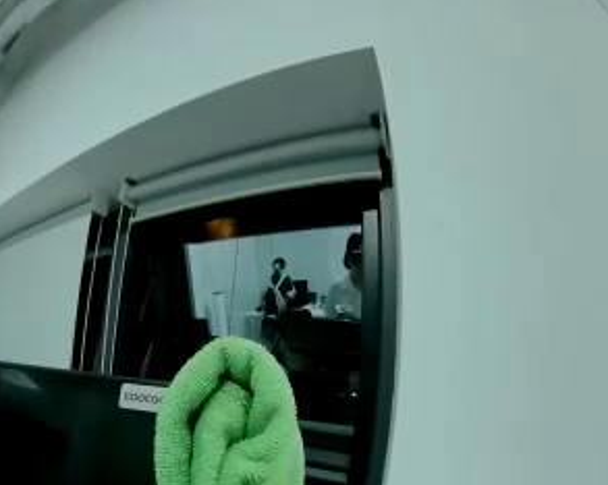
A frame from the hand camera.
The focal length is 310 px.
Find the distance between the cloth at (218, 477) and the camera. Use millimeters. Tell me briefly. The cloth at (218, 477) appears at a camera distance of 73 millimeters.
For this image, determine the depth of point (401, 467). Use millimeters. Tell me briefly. Along the camera's viewing axis, point (401, 467) is 305 millimeters out.
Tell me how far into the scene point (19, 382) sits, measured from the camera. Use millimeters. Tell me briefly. The estimated depth of point (19, 382) from the camera is 97 millimeters.
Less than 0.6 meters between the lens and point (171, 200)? no
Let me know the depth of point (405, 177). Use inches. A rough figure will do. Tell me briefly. Point (405, 177) appears at a camera distance of 18 inches.
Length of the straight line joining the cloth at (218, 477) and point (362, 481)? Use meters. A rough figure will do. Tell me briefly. The vector from the cloth at (218, 477) to point (362, 481) has a length of 0.63 meters.
